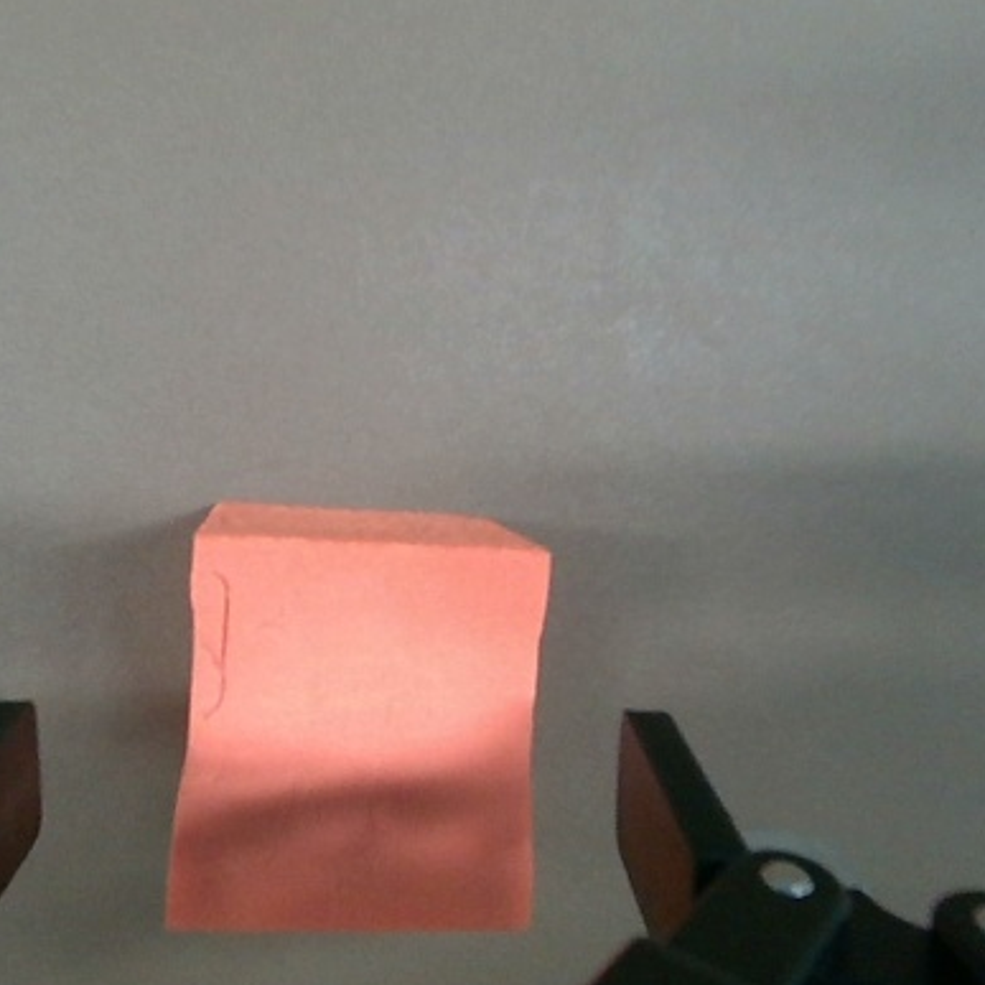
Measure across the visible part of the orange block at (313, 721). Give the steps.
Real size ≈ 5.3 cm
Edges: (191, 715), (531, 733)
Size in the image = sqrt((531 - 191)^2 + (733 - 715)^2) = 340 px
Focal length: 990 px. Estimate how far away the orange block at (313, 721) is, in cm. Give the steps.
Distance from the camera = focal length * real size / size in the image = 990 * 5.3 / 340 = 15.4 cm
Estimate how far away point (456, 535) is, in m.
0.173
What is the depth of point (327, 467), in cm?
21.1
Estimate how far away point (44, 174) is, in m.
0.207
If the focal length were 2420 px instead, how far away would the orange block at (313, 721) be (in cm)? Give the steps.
Distance from the camera = focal length * real size / size in the image = 2420 * 5.3 / 340 = 37.7 cm
